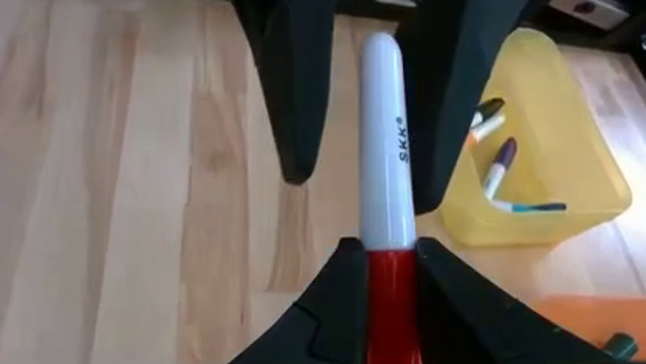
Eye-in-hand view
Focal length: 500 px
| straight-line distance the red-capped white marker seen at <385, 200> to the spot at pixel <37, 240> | 11 inches |
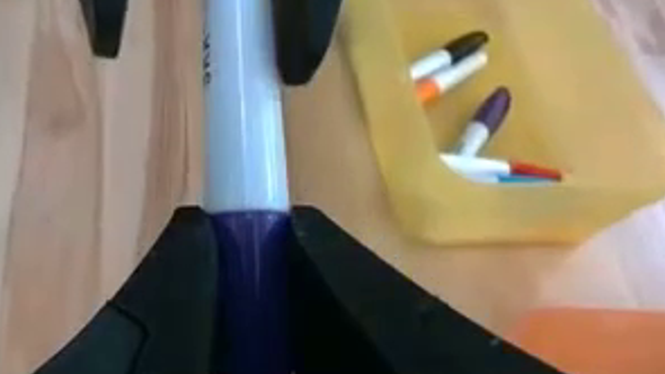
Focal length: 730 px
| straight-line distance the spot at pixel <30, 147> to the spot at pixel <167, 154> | 3 inches |
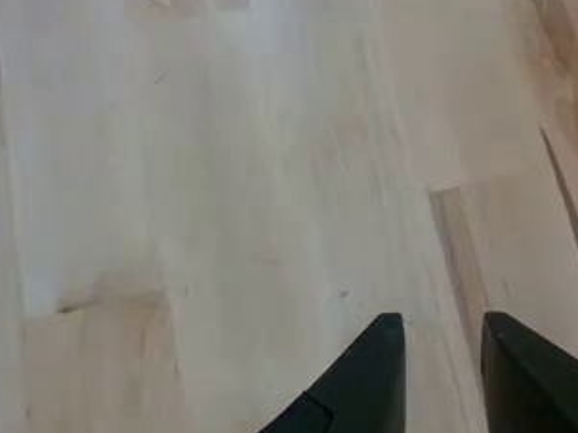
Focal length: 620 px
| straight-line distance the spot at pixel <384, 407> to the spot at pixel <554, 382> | 1 inch |
